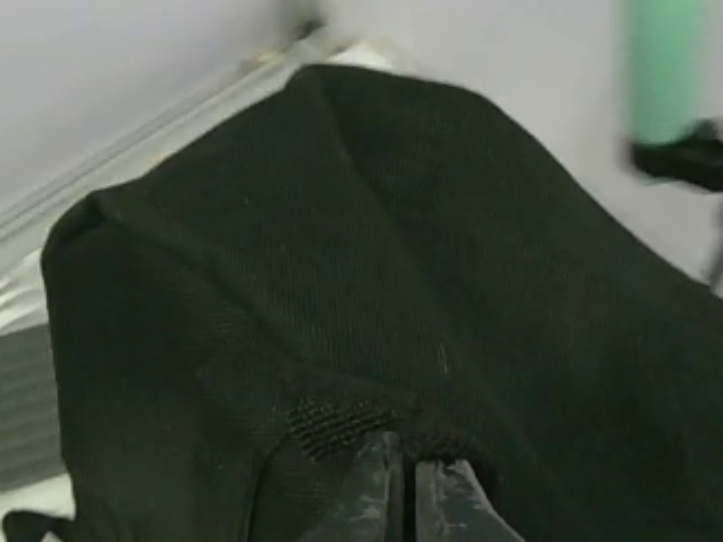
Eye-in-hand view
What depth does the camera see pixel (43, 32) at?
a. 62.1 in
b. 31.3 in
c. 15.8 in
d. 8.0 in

b.

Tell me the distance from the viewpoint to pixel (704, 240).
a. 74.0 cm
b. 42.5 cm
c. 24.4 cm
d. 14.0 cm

a.

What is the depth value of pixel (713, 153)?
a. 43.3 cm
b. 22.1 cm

a.

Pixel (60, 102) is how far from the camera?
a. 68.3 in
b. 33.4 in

b.

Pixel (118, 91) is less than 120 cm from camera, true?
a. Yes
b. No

a.

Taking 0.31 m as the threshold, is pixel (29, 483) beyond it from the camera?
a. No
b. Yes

b.

